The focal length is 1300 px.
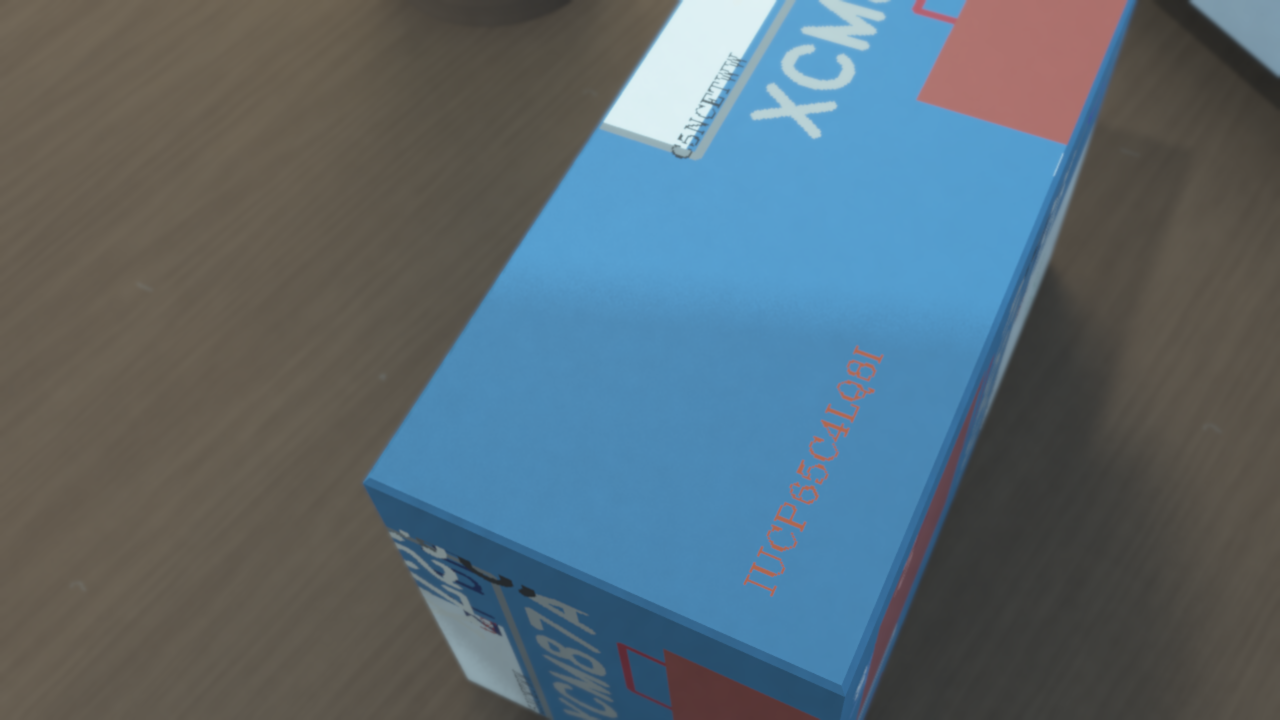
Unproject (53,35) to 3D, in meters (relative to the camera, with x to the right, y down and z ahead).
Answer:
(-0.146, -0.081, 0.324)

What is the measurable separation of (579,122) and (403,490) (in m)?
0.15

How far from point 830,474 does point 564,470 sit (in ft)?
0.11

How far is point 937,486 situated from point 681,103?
6.8 cm

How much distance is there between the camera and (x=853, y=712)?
17.6 cm

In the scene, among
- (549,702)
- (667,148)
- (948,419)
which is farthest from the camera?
(549,702)

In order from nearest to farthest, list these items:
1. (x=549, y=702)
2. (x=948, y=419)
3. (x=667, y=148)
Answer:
(x=948, y=419) → (x=667, y=148) → (x=549, y=702)

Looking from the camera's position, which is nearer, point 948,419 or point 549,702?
point 948,419

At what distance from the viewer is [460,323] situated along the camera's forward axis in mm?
269

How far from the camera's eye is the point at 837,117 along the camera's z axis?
19.0 cm

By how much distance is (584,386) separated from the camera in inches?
6.61

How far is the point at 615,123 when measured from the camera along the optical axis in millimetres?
192

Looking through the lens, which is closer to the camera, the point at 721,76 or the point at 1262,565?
the point at 721,76

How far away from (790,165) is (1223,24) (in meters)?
0.14

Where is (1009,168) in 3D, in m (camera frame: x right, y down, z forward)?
(0.052, -0.027, 0.183)

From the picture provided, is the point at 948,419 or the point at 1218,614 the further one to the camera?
the point at 1218,614

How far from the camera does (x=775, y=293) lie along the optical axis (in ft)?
0.57

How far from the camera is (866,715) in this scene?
0.722ft

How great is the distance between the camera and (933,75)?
0.19 metres

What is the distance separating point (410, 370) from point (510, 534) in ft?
0.37

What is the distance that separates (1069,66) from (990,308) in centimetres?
4.6

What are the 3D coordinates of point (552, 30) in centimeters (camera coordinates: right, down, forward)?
(-2.1, -7.9, 31.3)

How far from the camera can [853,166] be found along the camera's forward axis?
0.605ft
